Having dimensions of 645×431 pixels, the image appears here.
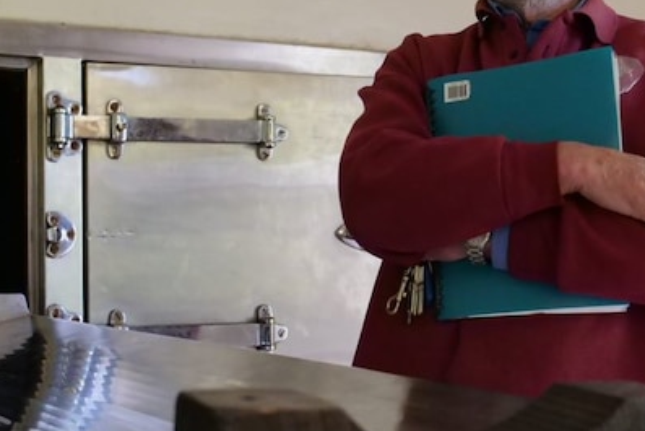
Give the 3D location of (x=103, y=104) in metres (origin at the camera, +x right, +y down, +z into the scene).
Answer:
(-0.39, -0.20, 2.09)

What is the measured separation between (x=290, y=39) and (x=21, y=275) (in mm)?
670

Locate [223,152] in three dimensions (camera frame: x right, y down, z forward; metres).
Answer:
(-0.19, -0.12, 2.21)

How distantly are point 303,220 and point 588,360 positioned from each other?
1.13 metres

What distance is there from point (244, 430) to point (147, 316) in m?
1.77

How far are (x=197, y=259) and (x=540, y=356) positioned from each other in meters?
1.07

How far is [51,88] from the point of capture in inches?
80.7

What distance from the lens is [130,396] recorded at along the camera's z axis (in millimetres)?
816

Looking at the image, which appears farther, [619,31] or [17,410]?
[619,31]

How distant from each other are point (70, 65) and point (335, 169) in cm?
56

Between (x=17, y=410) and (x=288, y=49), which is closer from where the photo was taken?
(x=17, y=410)

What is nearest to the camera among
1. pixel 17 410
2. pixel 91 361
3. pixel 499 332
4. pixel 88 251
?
pixel 17 410

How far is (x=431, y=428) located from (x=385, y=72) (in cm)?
89

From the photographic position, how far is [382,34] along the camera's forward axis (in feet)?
7.85

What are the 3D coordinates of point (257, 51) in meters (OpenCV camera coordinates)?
(-0.12, -0.31, 2.22)

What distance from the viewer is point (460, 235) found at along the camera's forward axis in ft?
3.95

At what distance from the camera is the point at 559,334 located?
1.21m

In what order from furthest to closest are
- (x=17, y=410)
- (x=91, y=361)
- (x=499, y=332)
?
(x=499, y=332)
(x=91, y=361)
(x=17, y=410)

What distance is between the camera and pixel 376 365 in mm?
1301

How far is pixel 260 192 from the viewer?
7.35 feet

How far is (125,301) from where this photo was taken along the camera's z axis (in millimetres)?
2102

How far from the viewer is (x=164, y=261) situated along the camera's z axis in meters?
2.14

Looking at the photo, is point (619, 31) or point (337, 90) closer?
point (619, 31)
